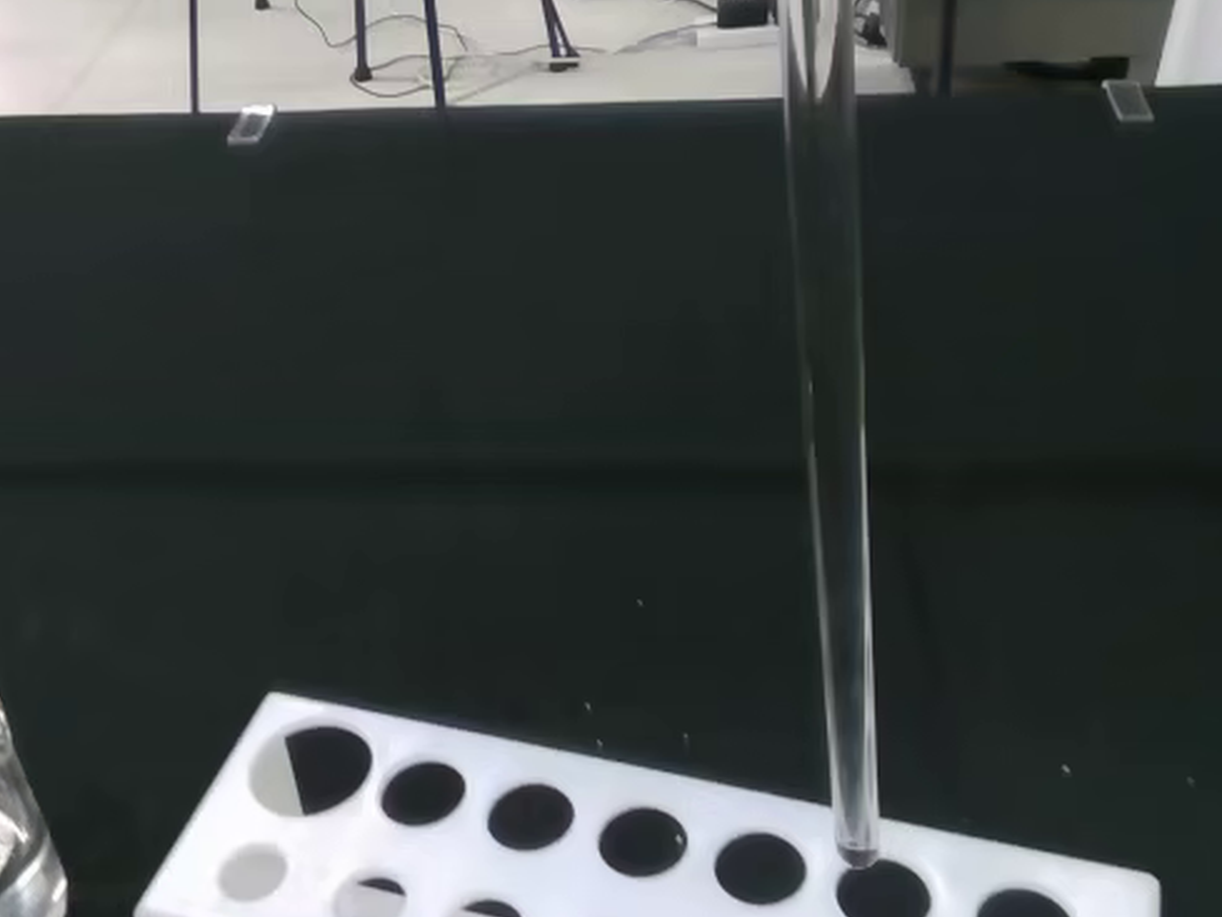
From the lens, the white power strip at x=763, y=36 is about 105.2 inches away.
